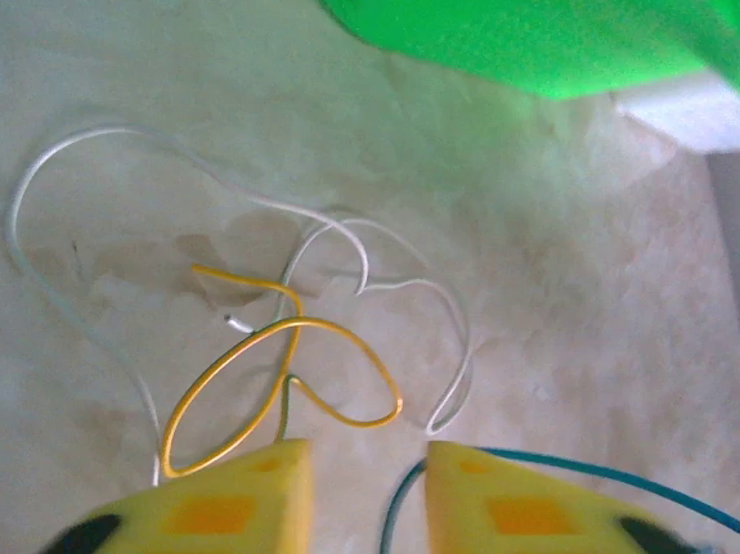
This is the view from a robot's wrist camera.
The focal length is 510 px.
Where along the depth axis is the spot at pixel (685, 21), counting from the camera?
Somewhere near 14.1 cm.
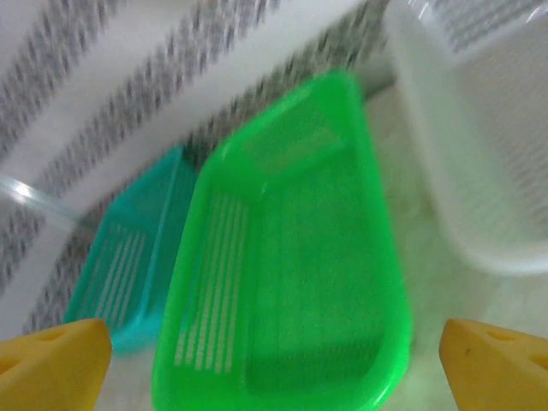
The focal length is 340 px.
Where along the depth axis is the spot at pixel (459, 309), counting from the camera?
Somewhere near 27.1 cm.
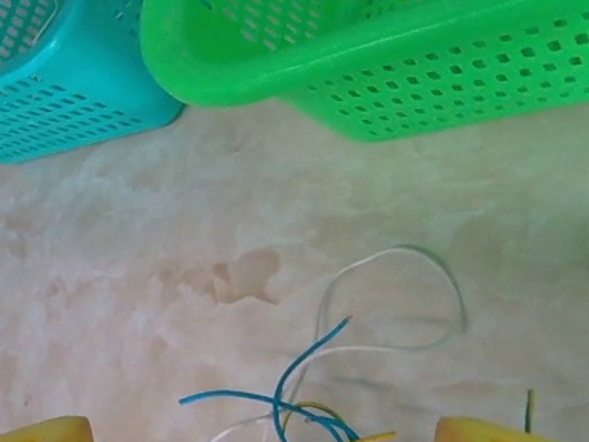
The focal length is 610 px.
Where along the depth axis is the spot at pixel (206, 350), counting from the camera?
Somewhere near 27.5 cm.
